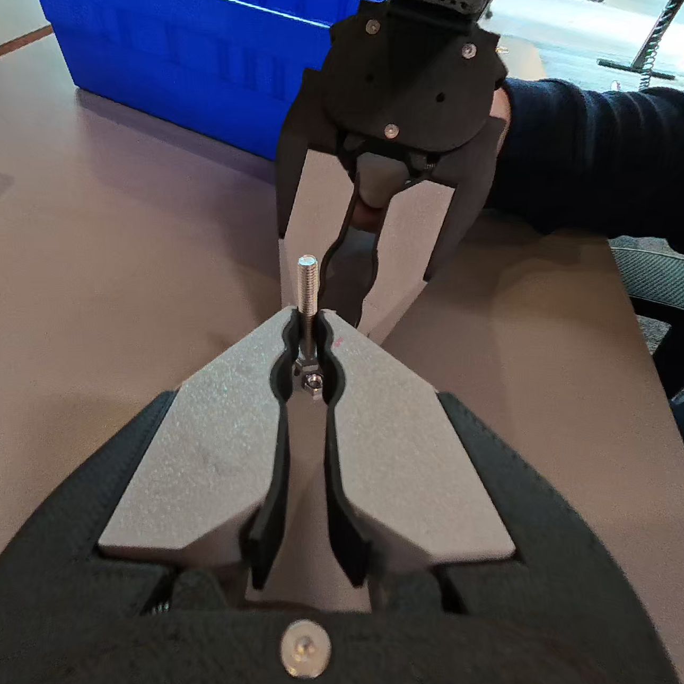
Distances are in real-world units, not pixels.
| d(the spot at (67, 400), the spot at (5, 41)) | 48.6 centimeters |
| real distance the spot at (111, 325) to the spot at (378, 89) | 17.1 centimeters |
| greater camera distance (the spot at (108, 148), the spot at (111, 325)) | The spot at (108, 148) |
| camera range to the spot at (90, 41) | 34.3 centimeters |
